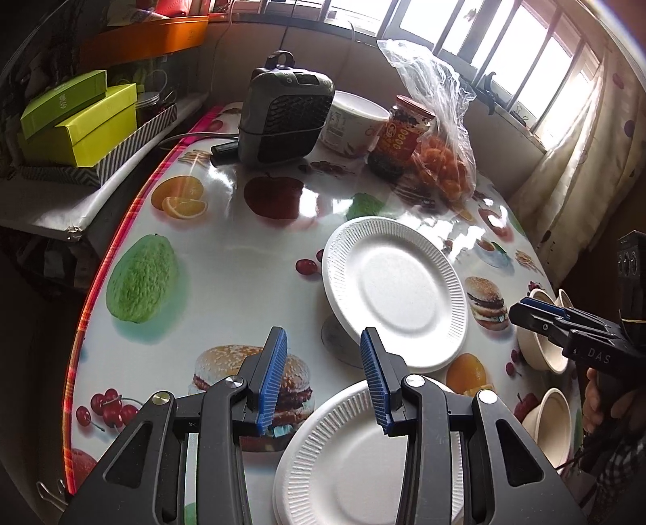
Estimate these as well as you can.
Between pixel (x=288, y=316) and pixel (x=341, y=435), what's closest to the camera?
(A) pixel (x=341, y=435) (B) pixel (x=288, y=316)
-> A
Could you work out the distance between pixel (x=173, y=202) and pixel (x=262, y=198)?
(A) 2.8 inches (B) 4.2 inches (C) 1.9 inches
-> B
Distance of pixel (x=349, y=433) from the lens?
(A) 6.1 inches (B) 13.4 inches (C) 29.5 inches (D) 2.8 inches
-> A
